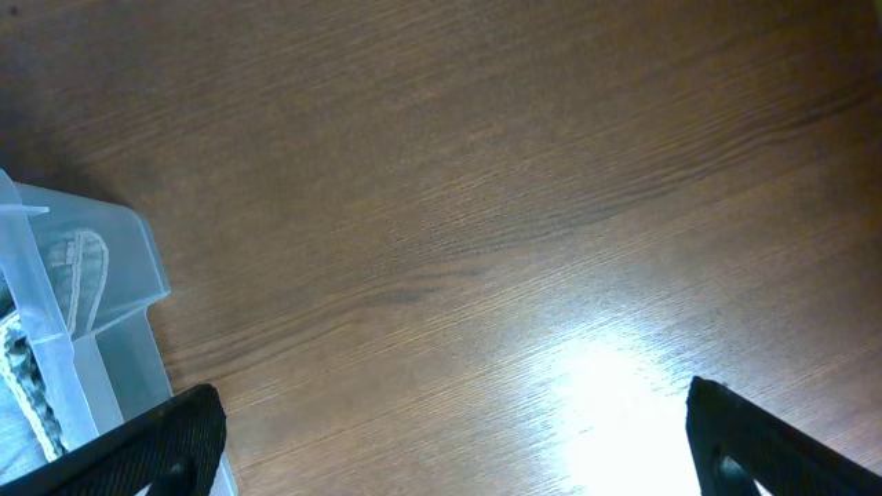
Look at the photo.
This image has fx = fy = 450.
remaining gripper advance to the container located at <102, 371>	9.3 centimeters
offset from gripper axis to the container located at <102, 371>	Left by 15.9 centimeters, down by 7.0 centimeters
